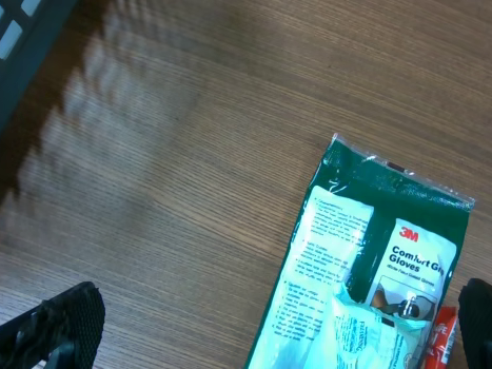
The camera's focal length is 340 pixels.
Suppose a calibration error shifted a marker from the red packet at pixel 441,341 to the pale green packet at pixel 367,338. In which direction is the shift, right or left?
left
Should I advise someone starting from the red packet at pixel 441,341 to search to the right in the image for the pale green packet at pixel 367,338?
no
